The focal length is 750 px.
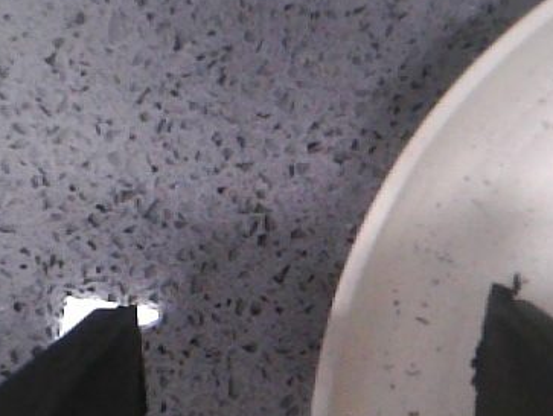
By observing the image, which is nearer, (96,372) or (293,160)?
(96,372)

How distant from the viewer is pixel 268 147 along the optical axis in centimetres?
15.3

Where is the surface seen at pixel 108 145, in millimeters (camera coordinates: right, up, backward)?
(-35, 13, -155)

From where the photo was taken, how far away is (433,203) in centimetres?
13.8

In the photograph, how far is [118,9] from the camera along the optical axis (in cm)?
15.5

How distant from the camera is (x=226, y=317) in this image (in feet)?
0.51

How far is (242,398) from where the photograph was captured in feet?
0.51

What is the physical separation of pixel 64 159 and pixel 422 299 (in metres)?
0.08

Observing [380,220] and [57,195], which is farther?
[57,195]

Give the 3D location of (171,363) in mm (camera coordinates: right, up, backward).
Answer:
(-21, -32, -155)

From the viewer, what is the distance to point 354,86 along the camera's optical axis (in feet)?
0.50

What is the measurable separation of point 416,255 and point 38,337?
7.9 centimetres

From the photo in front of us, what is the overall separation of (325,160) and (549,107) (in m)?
0.04

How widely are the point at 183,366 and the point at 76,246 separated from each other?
0.108 ft

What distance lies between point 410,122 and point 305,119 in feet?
0.07

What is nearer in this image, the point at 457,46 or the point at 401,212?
the point at 401,212

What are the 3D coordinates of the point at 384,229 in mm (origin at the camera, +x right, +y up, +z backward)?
(18, -4, -125)

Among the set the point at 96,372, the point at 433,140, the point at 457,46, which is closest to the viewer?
the point at 96,372

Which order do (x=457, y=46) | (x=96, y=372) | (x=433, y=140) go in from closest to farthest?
(x=96, y=372) → (x=433, y=140) → (x=457, y=46)

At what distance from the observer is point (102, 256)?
6.12 inches

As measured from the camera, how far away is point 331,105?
6.01 inches

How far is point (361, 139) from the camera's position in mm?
152

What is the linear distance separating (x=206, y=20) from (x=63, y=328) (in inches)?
2.74
